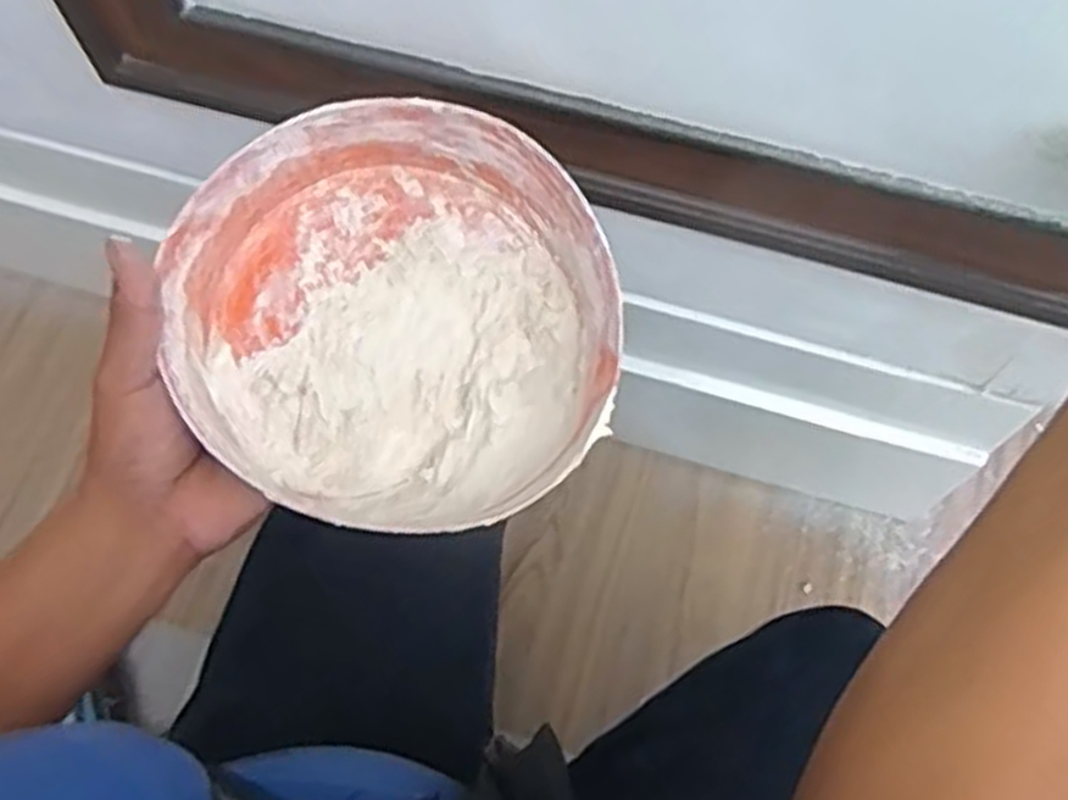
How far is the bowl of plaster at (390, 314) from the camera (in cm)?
46.9
